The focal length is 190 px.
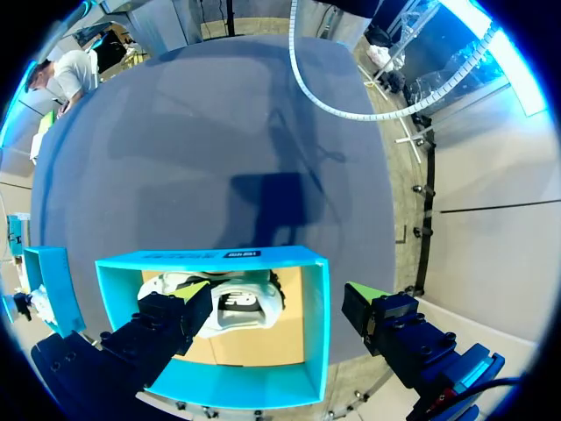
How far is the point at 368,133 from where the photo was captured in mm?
389

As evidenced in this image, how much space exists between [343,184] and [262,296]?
10.73 inches

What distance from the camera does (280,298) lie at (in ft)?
0.897

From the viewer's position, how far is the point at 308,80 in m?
0.383

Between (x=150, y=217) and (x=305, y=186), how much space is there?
34.0 cm

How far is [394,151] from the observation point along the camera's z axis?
1.249 m

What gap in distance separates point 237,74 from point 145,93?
28.2 cm

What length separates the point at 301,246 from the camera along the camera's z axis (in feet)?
1.115

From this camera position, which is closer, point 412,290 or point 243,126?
point 243,126

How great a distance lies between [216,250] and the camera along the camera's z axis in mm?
335

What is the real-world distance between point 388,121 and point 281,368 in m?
1.782

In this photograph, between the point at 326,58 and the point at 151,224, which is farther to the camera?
the point at 326,58

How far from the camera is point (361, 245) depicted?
1.216 feet

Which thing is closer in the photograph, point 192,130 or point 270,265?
point 270,265

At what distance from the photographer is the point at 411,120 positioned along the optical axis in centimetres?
130.5

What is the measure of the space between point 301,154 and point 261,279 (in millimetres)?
255

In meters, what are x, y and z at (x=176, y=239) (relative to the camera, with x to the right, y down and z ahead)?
(-0.210, 0.050, 0.337)

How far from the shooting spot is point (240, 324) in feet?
0.812

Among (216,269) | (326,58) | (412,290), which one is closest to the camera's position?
(216,269)

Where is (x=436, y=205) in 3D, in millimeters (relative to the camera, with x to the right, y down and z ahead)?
(1285, -73, 1116)

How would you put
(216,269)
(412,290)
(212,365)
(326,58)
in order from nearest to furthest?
(216,269), (212,365), (326,58), (412,290)

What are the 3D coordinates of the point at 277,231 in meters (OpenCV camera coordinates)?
(-0.004, 0.032, 0.356)

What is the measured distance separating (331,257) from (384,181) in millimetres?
220
